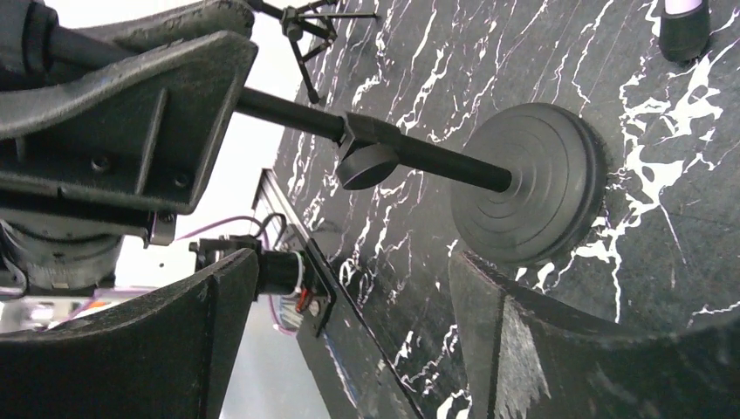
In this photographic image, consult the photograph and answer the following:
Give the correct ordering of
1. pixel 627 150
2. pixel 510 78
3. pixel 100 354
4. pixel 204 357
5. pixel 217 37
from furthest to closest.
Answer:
pixel 510 78
pixel 627 150
pixel 217 37
pixel 204 357
pixel 100 354

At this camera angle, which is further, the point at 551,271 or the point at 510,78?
the point at 510,78

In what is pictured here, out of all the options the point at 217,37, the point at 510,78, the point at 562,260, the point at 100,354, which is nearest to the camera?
the point at 100,354

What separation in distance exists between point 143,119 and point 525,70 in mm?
249

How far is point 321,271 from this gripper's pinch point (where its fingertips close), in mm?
366

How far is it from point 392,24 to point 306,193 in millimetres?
268

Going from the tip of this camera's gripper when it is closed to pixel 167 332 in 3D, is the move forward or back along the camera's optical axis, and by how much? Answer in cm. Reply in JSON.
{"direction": "back", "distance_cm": 6.7}

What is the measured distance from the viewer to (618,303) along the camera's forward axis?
0.20m

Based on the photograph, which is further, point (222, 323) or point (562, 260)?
point (562, 260)

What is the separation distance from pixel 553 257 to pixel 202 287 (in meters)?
0.21

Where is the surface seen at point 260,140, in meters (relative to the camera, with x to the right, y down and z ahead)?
(-0.213, -0.140, 0.729)

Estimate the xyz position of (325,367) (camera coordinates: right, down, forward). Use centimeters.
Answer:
(-5.6, 18.7, 45.8)

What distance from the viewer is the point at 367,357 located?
15.37 inches

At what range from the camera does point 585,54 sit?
23.8cm

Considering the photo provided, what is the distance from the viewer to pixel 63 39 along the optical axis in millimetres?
123

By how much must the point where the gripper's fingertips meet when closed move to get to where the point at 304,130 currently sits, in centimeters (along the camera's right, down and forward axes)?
(-2.3, -5.6, 2.6)

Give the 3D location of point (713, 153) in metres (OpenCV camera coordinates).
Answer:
(0.163, -0.029, 0.178)

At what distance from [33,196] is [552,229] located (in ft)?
0.85

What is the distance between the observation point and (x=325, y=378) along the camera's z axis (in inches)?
17.88

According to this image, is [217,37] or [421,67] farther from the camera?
[421,67]

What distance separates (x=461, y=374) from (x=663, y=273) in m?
0.15

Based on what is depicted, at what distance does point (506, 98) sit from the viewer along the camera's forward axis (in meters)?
0.28

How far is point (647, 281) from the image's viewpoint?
19.2 centimetres

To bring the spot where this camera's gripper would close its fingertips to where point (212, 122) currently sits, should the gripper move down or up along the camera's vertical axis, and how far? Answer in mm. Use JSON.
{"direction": "up", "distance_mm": 53}

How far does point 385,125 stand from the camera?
190 mm

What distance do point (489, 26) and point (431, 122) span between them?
92 millimetres

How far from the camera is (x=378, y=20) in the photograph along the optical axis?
1.548 feet
